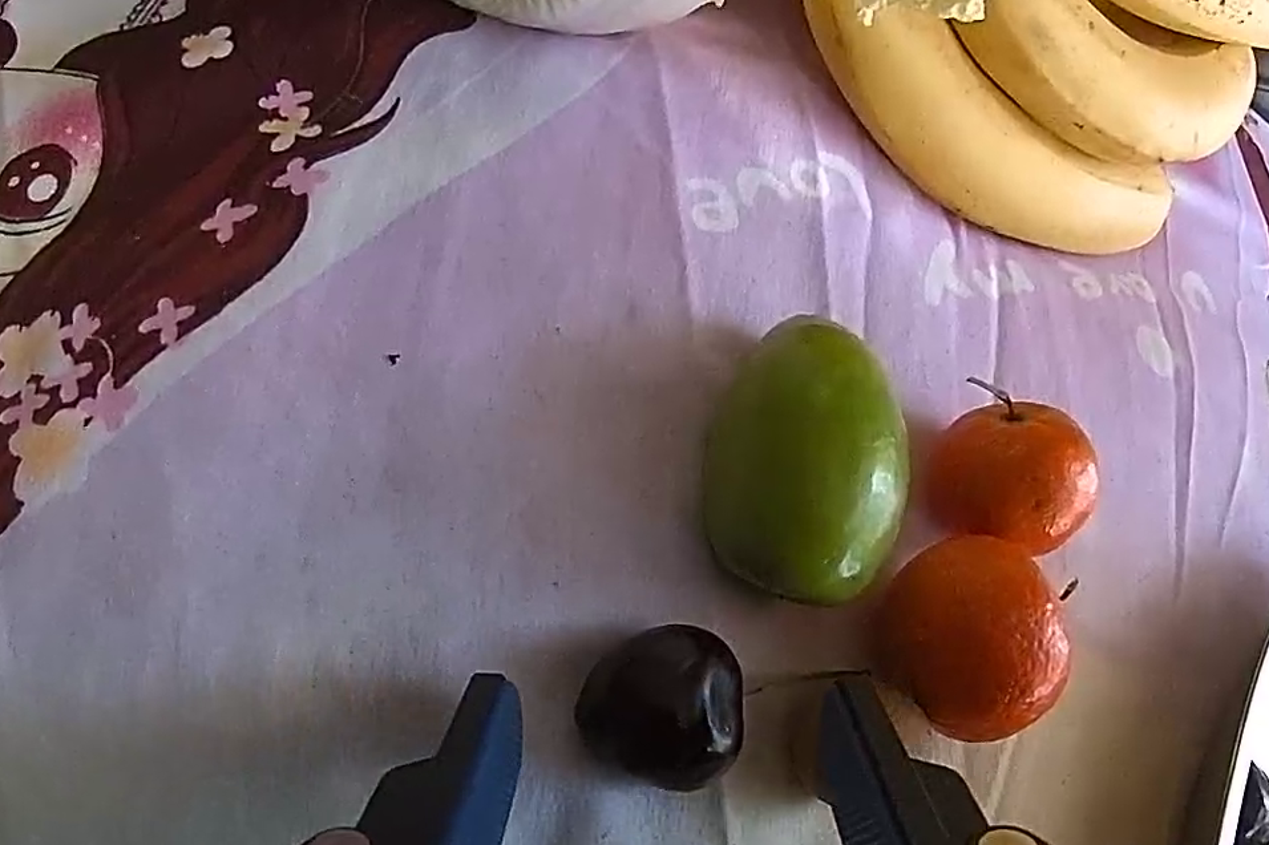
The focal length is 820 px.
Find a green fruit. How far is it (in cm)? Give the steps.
Pixel: (811, 447)
Endpoints: (709, 428), (906, 490)
Size in pixels = √((906 - 709)² + (490 - 428)²) = 207 px
Physical size ≈ 3.6 cm
Distance = focal length × physical size / size in pixels = 820 × 3.6 / 207 = 14.3 cm
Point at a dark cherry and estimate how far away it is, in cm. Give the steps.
Pixel: (663, 699)
Endpoints: (592, 669), (741, 733)
Size in pixels = √((741 - 592)² + (733 - 669)²) = 162 px
Physical size ≈ 2.6 cm
Distance = focal length × physical size / size in pixels = 820 × 2.6 / 162 = 13.2 cm
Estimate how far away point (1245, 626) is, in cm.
20.0
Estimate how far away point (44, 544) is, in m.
0.109
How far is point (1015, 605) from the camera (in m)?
0.137
